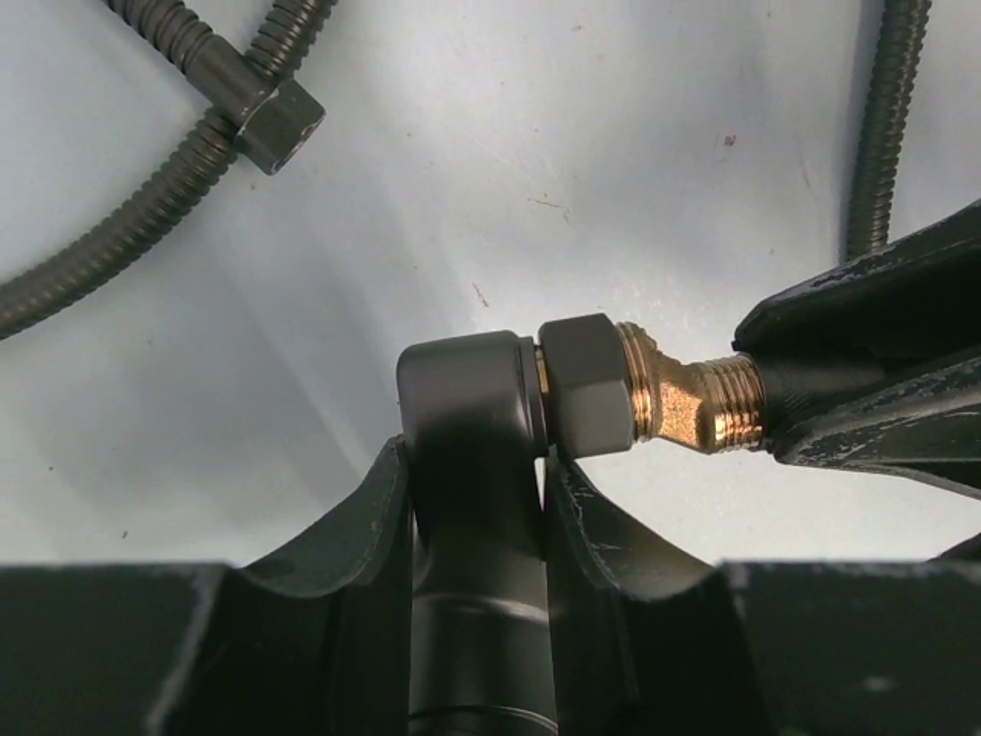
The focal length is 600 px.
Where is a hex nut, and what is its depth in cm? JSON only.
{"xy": [590, 410], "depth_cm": 11.4}
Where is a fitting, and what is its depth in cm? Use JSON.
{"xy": [702, 407], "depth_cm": 12.0}
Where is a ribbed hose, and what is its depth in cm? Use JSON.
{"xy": [883, 161], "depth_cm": 21.8}
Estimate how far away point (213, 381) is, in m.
0.199
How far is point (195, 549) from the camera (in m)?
0.217
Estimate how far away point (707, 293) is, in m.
0.231
